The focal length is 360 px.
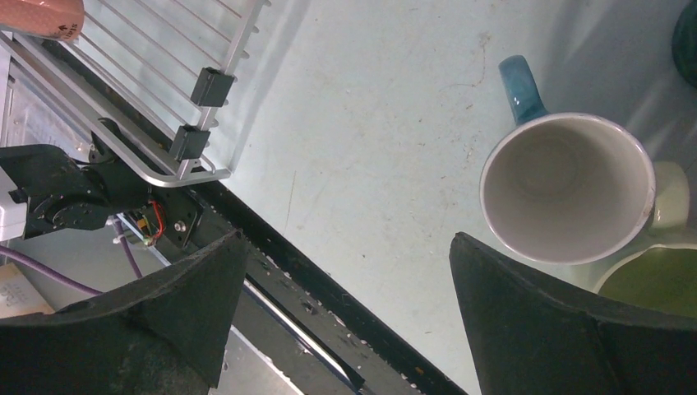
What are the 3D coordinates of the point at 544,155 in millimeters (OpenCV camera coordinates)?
(148, -33, 270)

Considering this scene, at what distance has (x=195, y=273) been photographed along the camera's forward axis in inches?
3.87

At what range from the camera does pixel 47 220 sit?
33.6cm

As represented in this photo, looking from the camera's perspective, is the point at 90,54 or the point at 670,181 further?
the point at 90,54

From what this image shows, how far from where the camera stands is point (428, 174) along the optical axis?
0.317 m

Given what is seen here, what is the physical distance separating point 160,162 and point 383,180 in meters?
0.295

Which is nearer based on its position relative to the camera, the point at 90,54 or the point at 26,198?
the point at 26,198

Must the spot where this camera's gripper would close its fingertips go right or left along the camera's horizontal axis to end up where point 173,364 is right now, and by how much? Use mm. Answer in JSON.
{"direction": "left", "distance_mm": 42}

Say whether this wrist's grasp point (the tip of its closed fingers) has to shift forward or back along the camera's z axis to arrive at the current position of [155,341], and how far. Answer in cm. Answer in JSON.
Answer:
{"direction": "back", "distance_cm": 7.1}

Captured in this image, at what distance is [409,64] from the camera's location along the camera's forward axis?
0.995 feet

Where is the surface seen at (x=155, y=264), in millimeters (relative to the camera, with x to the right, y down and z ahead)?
(-275, 94, 494)

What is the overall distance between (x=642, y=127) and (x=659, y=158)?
2.5 centimetres

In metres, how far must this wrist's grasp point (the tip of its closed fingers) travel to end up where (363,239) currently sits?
0.210

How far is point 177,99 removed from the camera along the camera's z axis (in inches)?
16.40

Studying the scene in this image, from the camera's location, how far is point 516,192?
0.270 metres

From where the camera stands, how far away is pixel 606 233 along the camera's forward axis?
7.51 inches

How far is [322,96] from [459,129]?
13.2 centimetres

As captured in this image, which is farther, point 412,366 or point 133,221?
point 133,221

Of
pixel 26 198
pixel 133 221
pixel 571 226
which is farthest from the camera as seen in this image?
pixel 133 221

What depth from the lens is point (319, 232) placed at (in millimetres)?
376

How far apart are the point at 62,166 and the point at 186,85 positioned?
151 mm

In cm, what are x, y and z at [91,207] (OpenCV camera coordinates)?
(-27.1, 1.1, 36.6)

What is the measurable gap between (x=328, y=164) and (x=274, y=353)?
248mm

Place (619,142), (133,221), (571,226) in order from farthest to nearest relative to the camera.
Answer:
(133,221), (571,226), (619,142)

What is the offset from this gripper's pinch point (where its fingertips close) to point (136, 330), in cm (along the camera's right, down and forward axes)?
(-4.2, 1.0, -7.8)

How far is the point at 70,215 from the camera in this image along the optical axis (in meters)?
0.349

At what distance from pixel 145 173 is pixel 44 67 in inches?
13.81
